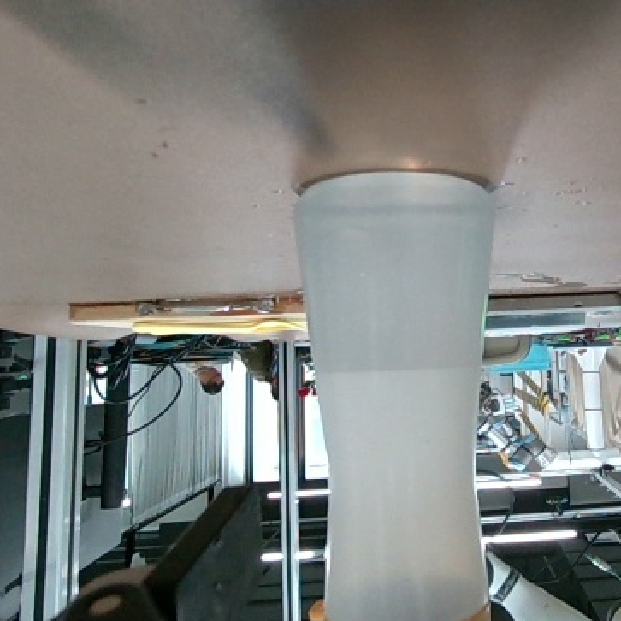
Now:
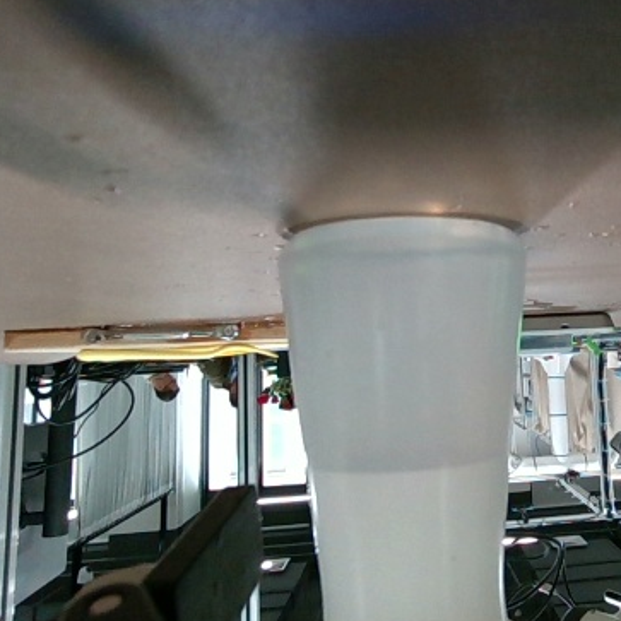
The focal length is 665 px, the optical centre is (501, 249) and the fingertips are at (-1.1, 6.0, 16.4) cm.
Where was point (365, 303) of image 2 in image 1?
[357, 259]
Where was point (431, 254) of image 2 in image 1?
[410, 209]
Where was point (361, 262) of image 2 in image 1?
[353, 217]
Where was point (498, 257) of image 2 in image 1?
[468, 213]
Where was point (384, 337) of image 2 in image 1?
[374, 294]
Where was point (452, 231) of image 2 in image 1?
[427, 186]
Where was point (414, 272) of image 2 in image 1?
[397, 228]
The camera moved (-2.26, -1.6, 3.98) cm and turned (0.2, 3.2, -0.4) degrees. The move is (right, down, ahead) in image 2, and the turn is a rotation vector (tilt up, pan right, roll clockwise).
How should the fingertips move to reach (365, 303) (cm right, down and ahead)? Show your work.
In image 1: (357, 259)
Lens distortion: small
With the camera's turn undone = (357, 259) rotated by (-0.2, -3.2, 0.4) degrees = (318, 260)
Parallax in x = 318 − 365 = -47 px
Pixels from centre = 318 − 501 = -183 px
Depth = (focal length × move right − pixels from centre × move ahead) / parallax = (665 × (-2.26) − (-183) × 3.98) / (-47) = (-1502.9 − (-728.34)) / (-47) = -774.56 / (-47) = 16.5 cm
Right of the camera = (x − centre x) × depth / focal length = (365 − 501) × 16.5 / 665 = -3.4 cm
Down from the camera = (y − centre y) × depth / focal length = (303 − 249) × 16.5 / 665 = 1.3 cm
From the fingertips = (right, down, depth) − fingertips = (-3.4, 1.3, 16.5) − (-1.1, 6.0, 16.4) = (-2.3, -4.7, 0.1) cm
Is that point where the fingertips would close? no
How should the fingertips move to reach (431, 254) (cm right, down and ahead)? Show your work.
In image 1: (410, 209)
Lens distortion: small
With the camera's turn undone = (410, 209) rotated by (-0.2, -3.2, 0.4) degrees = (372, 210)
Parallax in x = 372 − 431 = -59 px
Pixels from centre = 372 − 501 = -129 px
Depth = (focal length × move right − pixels from centre × move ahead) / parallax = (665 × (-2.26) − (-129) × 3.98) / (-59) = (-1502.9 − (-513.42)) / (-59) = -989.48 / (-59) = 16.8 cm
Right of the camera = (x − centre x) × depth / focal length = (431 − 501) × 16.8 / 665 = -1.8 cm
Down from the camera = (y − centre y) × depth / focal length = (254 − 249) × 16.8 / 665 = 0.1 cm
From the fingertips = (right, down, depth) − fingertips = (-1.8, 0.1, 16.8) − (-1.1, 6.0, 16.4) = (-0.7, -5.9, 0.4) cm
Is that point where the fingertips would close? no
